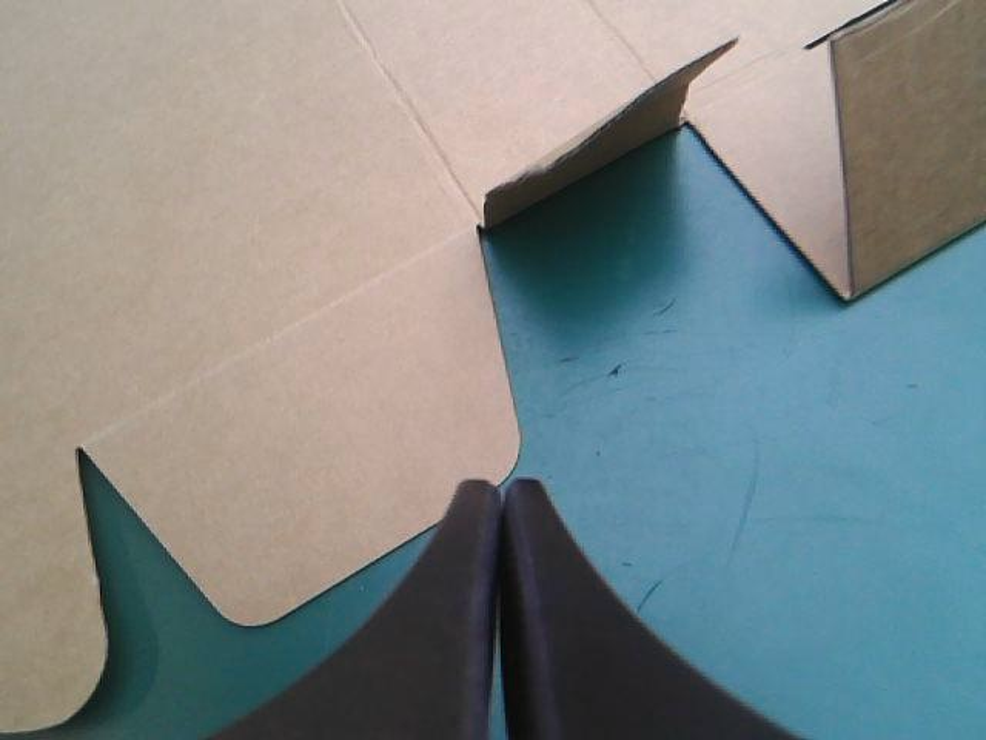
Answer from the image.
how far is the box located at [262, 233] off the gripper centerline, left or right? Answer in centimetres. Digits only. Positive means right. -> -10.2
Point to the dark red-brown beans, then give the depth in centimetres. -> Not in this picture
